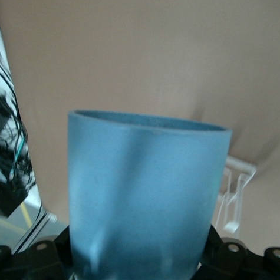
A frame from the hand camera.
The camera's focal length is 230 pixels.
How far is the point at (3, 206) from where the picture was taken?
Roughly 93.8 cm.
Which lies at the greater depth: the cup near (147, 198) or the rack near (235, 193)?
The rack.
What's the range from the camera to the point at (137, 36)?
Roughly 40.4 cm.
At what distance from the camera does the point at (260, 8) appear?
Roughly 31.0 cm.
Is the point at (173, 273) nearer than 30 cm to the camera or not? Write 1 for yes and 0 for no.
1
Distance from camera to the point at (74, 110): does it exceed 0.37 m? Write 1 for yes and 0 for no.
1
